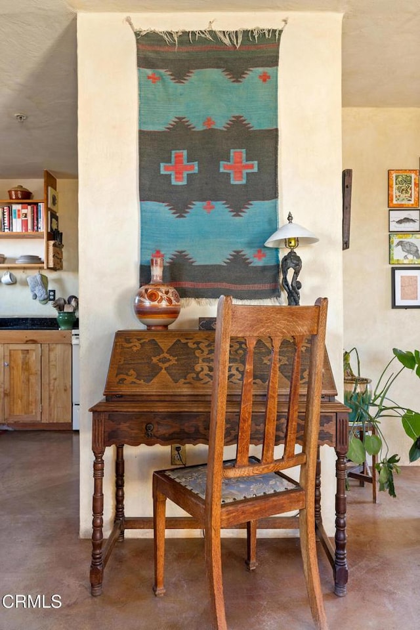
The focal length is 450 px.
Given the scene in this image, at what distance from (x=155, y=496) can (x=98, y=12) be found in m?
2.26

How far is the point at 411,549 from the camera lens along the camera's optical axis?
81.4 inches

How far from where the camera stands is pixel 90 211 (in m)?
2.24

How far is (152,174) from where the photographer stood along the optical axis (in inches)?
89.0

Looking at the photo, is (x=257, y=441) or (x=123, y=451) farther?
(x=123, y=451)

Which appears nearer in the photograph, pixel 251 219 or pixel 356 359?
pixel 251 219

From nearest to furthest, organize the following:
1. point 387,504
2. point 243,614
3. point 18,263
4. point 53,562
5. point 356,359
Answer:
1. point 243,614
2. point 53,562
3. point 387,504
4. point 356,359
5. point 18,263

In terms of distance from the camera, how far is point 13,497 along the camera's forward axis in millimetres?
2688

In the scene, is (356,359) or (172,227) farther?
(356,359)

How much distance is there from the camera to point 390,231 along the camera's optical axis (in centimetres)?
328

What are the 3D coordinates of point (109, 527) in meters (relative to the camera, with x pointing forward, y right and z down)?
(2.22, -0.49, 1.05)

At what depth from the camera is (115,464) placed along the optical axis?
7.30 feet

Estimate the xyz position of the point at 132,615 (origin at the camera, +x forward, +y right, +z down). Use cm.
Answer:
(161, -28, 107)

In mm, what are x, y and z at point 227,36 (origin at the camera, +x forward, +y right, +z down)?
(2252, 87, -1392)

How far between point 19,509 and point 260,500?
1.70 meters

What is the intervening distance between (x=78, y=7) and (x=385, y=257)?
8.04ft

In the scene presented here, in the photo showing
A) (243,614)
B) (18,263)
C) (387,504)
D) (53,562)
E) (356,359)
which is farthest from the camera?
(18,263)

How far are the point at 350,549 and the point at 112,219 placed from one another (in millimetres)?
1933

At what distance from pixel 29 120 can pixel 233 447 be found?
9.39 feet

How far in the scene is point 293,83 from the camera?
2258 mm

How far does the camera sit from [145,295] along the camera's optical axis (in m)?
2.03

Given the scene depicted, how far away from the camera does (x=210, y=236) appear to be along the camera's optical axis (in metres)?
2.26

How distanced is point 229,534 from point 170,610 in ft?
2.14
